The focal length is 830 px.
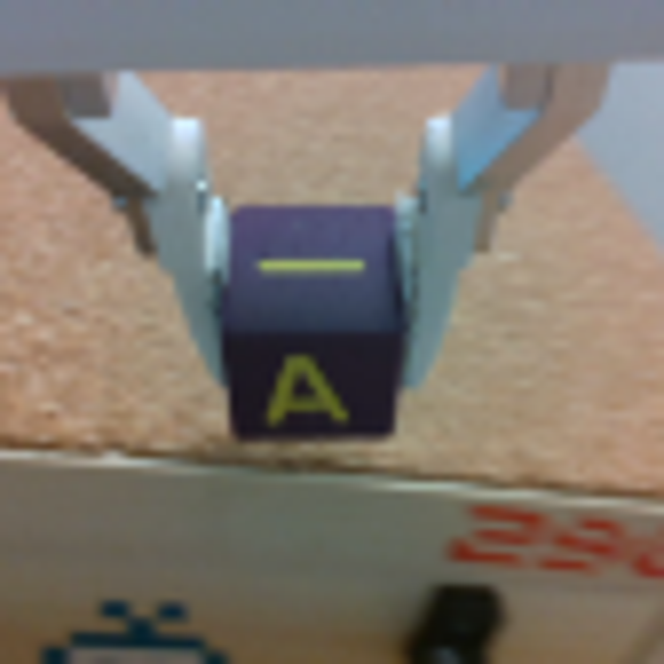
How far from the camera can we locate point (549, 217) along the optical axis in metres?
0.36

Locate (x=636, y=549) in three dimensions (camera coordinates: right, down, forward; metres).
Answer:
(0.088, 0.064, 0.248)

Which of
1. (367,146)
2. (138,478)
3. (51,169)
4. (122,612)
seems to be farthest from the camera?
(367,146)

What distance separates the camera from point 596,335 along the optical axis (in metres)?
0.29

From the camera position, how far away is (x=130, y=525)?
216 mm

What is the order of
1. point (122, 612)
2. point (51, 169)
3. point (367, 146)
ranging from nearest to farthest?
point (122, 612) < point (51, 169) < point (367, 146)

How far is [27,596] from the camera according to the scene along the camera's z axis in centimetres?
23.2

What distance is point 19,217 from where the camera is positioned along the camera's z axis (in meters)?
0.27

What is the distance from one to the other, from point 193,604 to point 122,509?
0.160 ft

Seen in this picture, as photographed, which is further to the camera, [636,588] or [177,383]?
[636,588]

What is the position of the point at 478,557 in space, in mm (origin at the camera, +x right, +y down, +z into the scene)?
(40, 66, 243)

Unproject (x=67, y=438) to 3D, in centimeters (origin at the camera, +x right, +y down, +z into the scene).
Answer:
(-6.5, 2.5, 19.9)

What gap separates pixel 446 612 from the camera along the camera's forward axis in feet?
0.82

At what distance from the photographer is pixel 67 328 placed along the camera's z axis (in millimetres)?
229

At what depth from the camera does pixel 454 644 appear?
25.0 centimetres

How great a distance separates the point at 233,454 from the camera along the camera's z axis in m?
0.21

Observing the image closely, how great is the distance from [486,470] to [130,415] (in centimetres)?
9.5

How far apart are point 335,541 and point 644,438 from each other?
98 millimetres

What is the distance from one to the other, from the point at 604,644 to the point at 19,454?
203 mm

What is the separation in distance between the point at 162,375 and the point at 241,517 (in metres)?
0.04

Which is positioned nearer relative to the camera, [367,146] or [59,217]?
[59,217]

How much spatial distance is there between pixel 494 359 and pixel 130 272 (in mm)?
117

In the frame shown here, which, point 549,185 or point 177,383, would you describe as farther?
point 549,185
